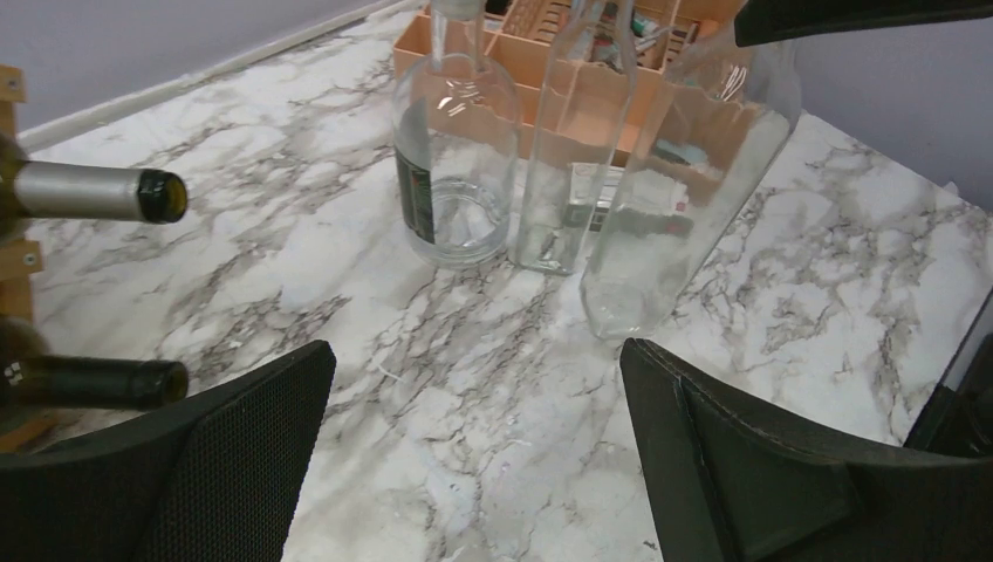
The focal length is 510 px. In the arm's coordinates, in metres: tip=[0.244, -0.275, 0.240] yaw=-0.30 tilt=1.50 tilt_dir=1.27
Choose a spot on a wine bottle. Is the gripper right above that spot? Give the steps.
Wine bottle: pixel (49, 190)
Where the gripper would land: (461, 517)
Error right in the picture ≈ -0.214 m
Error up in the picture ≈ 0.117 m
Picture right, in the arm's axes = (cos(yaw), sin(yaw)) = (cos(-0.30), sin(-0.30)) = (0.955, -0.296)
Picture up, in the arm's axes = (-sin(yaw), cos(yaw)) = (0.296, 0.955)
Move = error right × picture right + error up × picture up = -0.214 × (0.955, -0.296) + 0.117 × (0.296, 0.955) = (-0.170, 0.175) m
Target = tip + move = (0.244, -0.275) + (-0.170, 0.175) = (0.074, -0.100) m
Distance to move = √((-0.170)² + 0.175²) = 0.244 m
Lined up (within 0.02 m)? 0.244 ≥ 0.02, so no
